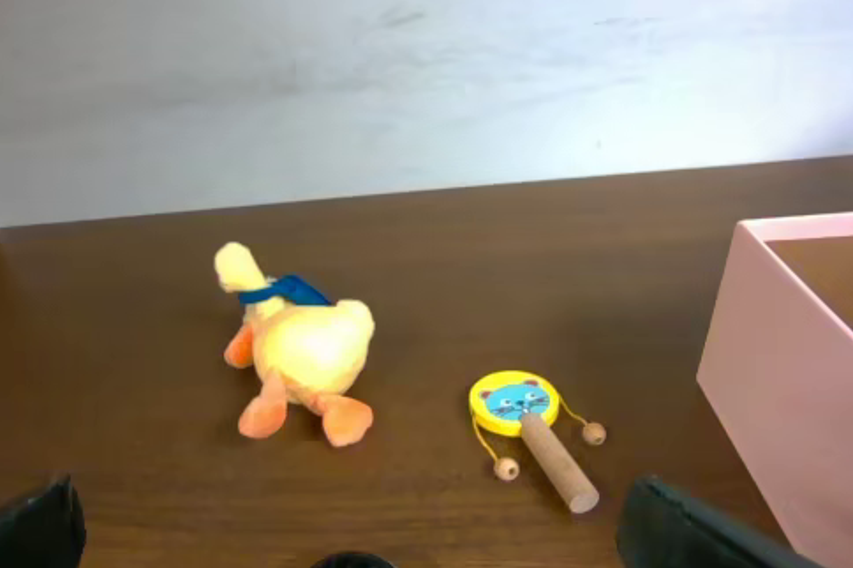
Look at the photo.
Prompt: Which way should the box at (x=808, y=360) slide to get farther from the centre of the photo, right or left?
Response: right

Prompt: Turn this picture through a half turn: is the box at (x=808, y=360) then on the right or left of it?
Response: left

